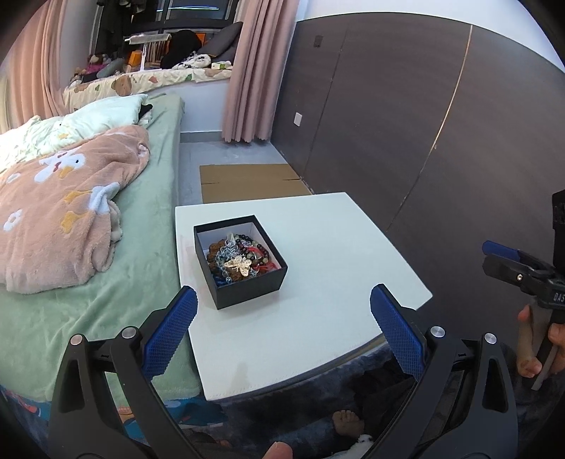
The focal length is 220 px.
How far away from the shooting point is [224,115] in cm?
154.9

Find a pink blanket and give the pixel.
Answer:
(60, 212)

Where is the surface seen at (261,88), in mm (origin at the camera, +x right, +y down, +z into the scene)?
(-163, -1094, 1469)

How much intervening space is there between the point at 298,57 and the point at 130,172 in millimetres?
1534

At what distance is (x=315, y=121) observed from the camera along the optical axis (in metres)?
1.267

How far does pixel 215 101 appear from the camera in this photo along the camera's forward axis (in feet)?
5.003

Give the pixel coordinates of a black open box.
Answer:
(244, 279)

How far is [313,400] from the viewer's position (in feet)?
1.709

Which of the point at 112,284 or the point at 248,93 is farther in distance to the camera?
the point at 248,93

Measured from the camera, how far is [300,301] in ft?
1.062

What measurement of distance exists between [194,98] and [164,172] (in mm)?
1323

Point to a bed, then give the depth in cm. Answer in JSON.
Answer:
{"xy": [148, 247], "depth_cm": 33.2}

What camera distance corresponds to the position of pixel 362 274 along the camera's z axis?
1.271ft

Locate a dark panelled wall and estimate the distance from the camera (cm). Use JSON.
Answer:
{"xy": [424, 124], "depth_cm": 62.6}

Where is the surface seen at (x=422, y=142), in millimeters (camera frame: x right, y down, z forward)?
(530, -319, 655)

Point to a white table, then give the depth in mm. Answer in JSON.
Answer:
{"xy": [335, 254], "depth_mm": 415}

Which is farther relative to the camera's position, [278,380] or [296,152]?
[296,152]

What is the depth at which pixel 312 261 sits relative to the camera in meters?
0.390

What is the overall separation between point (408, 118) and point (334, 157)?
1.698ft

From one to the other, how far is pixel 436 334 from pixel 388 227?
0.911 metres

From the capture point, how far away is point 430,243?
681mm

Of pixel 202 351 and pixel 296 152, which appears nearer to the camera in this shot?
pixel 202 351
